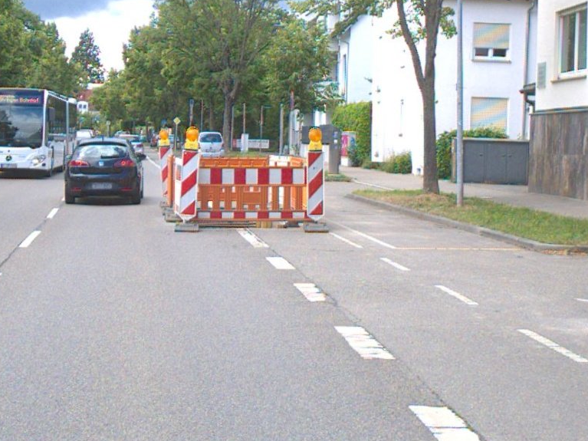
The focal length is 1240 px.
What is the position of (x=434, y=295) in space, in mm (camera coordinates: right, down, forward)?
(1383, 701, 12519)

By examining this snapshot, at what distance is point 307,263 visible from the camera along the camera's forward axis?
15.5m

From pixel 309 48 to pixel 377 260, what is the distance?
114 feet

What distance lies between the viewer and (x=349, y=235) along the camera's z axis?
20006 mm

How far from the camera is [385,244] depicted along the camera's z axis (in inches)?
727

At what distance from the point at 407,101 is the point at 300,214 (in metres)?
30.5

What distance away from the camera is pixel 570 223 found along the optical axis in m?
21.4

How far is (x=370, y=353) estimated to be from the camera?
9.08 m

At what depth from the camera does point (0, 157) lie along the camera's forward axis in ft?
137

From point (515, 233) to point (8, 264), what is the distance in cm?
840

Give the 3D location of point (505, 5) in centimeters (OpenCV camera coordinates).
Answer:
(802, -779, 4734)

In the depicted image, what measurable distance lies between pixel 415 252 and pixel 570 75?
14.4 m

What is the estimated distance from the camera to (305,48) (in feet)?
164

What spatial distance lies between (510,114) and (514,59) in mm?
2005

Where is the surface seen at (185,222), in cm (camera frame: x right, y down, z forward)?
(-197, 3, 2261)

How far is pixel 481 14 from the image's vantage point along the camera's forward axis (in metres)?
47.2

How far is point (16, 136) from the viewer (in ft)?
137
